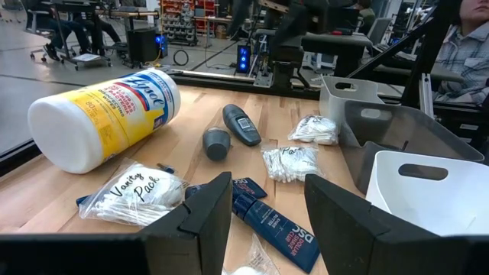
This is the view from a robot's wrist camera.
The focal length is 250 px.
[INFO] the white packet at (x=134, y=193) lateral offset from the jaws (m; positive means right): -0.134
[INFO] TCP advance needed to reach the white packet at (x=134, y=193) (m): 0.139
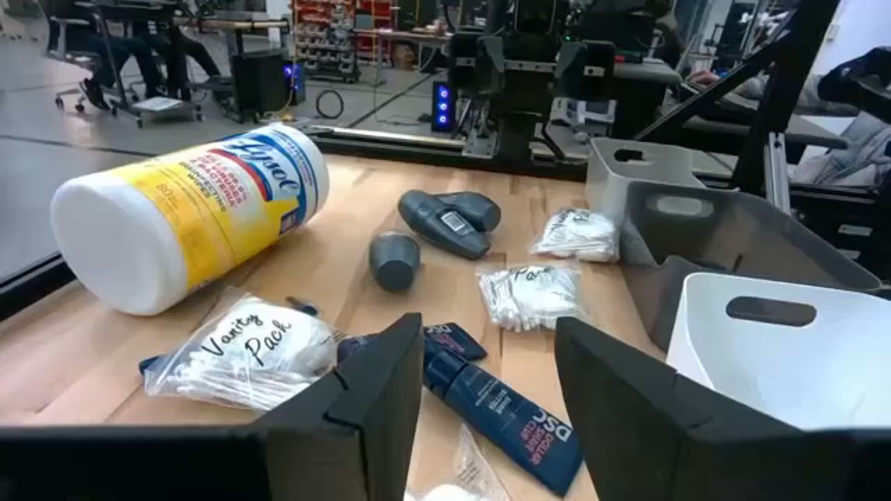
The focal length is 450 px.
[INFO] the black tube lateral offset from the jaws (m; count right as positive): 0.021
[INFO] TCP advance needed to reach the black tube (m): 0.124
